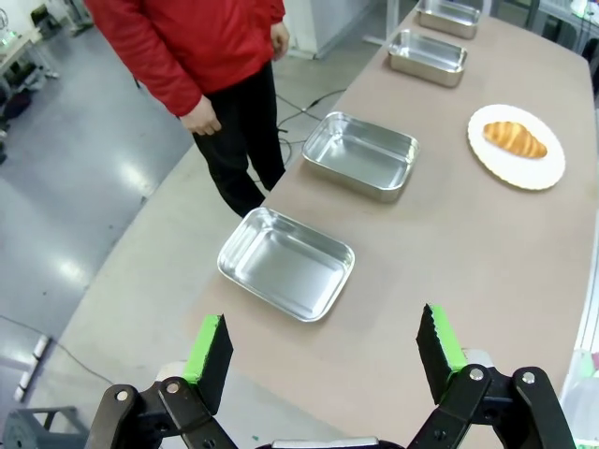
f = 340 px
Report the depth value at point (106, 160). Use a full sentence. Point (106, 160) sits 7 ft from the camera.
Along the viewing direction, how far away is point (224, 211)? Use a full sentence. Relative to the camera, point (224, 211) sits at a depth of 6 ft.
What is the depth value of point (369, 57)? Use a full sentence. Measured from the camera, point (369, 57) is 7 ft away.
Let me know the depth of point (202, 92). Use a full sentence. Measured from the camera, point (202, 92) is 3 ft away.
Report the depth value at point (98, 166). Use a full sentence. Seen from the camera, point (98, 166) lies at a depth of 7 ft.
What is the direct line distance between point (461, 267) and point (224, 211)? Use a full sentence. In the real scene, point (461, 267) and point (224, 211) are separated by 5 ft, point to point.
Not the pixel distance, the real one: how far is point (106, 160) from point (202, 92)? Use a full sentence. The Euclidean distance from point (106, 160) to point (202, 92) measures 5 ft.
